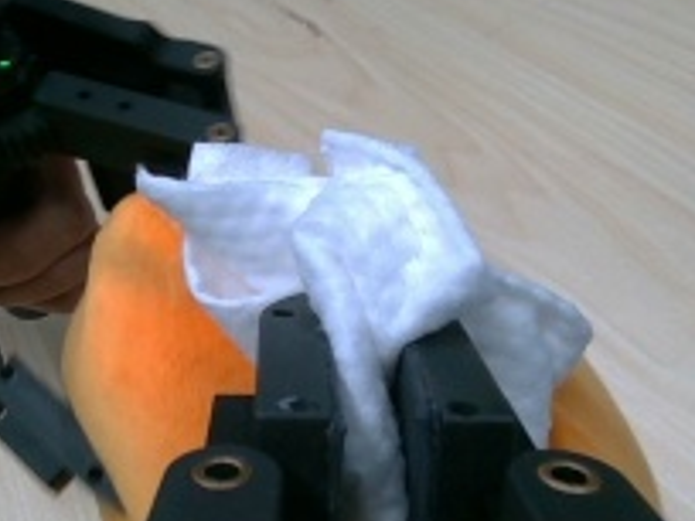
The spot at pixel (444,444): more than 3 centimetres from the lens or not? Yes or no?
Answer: Yes
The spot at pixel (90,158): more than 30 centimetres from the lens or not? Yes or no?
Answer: No
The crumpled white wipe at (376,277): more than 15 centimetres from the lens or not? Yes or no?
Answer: No
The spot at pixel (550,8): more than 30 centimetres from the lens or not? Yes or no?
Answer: Yes
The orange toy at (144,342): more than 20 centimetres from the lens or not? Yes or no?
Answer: No
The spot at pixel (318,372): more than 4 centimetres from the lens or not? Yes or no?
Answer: Yes
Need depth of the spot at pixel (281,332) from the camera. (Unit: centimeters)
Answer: Approx. 9.1 centimetres
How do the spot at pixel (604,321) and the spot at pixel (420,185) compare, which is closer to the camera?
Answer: The spot at pixel (420,185)
